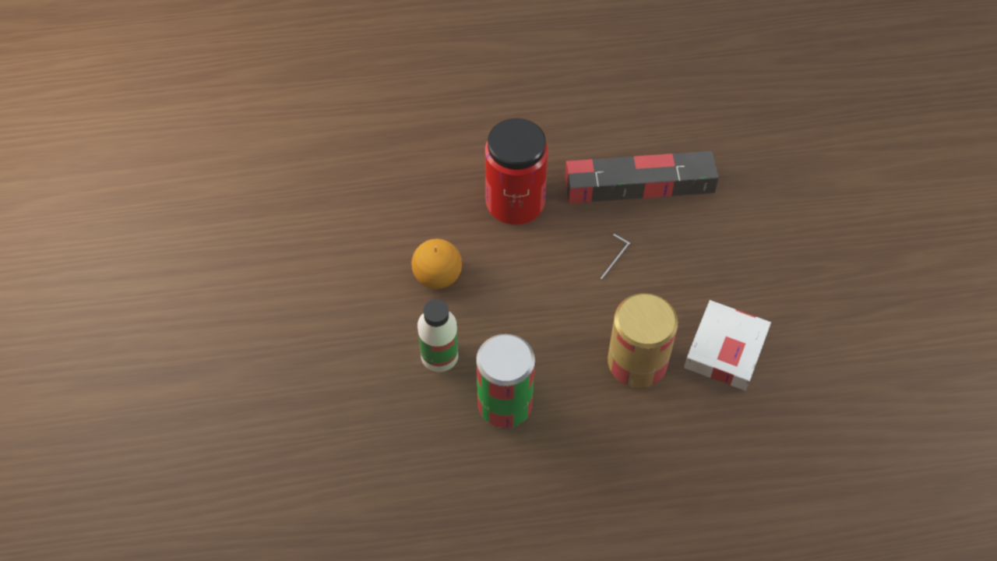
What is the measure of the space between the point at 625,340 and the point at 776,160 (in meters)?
0.425

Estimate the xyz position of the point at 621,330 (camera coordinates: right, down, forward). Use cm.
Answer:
(14.2, 5.8, 145.0)

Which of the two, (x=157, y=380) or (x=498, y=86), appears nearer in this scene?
(x=157, y=380)

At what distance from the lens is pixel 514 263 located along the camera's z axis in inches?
64.01

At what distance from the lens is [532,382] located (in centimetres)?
144.6

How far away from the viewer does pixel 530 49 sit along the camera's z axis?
181.6 centimetres

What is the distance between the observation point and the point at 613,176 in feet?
5.427

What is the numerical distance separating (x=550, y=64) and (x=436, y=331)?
52.0cm

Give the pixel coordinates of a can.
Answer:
[642,340]

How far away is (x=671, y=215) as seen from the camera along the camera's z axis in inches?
65.58

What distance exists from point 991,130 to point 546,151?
65.0 centimetres

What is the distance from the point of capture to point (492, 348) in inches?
56.01

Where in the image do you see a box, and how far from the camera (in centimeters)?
(641, 177), 165.4 centimeters

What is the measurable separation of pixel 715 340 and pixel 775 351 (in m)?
0.084

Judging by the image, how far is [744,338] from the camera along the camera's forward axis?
1537 mm

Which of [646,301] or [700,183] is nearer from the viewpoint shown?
[646,301]

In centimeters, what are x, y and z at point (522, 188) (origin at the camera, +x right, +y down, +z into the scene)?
(3.0, -11.6, 158.2)

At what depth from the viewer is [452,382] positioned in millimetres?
1536

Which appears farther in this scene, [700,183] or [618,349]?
[700,183]
